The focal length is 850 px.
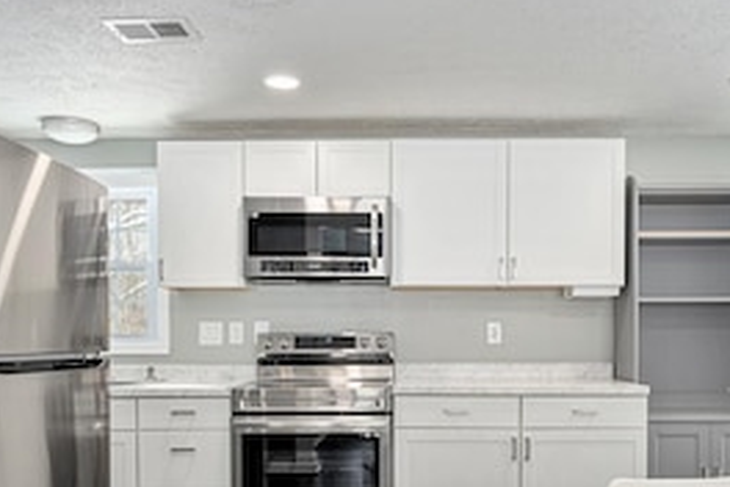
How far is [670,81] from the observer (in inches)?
148

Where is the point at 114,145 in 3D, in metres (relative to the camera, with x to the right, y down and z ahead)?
(-1.39, -0.53, 5.01)

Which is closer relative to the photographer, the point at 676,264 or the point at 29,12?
the point at 29,12

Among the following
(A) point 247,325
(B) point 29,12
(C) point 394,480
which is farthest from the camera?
(A) point 247,325

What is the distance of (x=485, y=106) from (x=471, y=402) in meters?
1.46

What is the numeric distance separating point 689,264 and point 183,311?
9.22 ft

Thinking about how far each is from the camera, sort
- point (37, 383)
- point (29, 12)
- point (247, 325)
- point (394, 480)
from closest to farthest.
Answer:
1. point (37, 383)
2. point (29, 12)
3. point (394, 480)
4. point (247, 325)

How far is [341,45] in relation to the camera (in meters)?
3.39

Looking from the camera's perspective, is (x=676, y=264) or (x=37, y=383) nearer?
(x=37, y=383)

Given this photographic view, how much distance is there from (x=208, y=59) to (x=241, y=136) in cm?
127

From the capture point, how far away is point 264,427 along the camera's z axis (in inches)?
159

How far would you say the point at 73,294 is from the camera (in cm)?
256

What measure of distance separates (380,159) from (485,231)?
0.65 m

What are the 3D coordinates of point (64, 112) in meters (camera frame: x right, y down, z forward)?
(-1.46, -0.62, 4.40)

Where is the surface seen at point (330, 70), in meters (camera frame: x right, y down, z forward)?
(-0.13, -0.71, 3.70)

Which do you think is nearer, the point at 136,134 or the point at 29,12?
the point at 29,12

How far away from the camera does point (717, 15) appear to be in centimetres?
298

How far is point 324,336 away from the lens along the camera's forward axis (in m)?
4.63

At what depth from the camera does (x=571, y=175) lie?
4348 mm

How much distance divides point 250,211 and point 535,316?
1645mm

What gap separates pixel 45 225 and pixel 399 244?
225 centimetres

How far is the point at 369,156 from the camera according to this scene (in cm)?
445

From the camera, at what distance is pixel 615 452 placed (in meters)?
3.94
